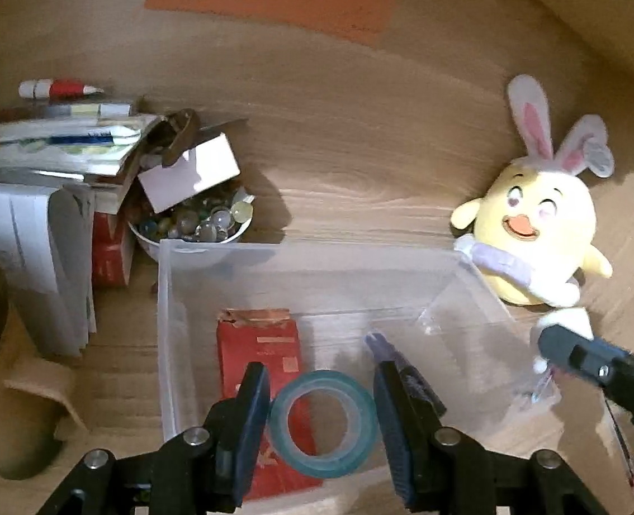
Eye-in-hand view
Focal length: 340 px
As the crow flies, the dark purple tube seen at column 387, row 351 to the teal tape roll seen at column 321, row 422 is 8 centimetres.
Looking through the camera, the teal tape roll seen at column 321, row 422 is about 22 centimetres away.
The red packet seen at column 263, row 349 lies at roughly 22 centimetres from the camera.
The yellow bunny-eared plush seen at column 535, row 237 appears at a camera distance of 32 centimetres.
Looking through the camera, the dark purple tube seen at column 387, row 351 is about 26 centimetres away.
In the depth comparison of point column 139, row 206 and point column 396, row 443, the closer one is point column 396, row 443.
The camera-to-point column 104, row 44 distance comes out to 20 centimetres.
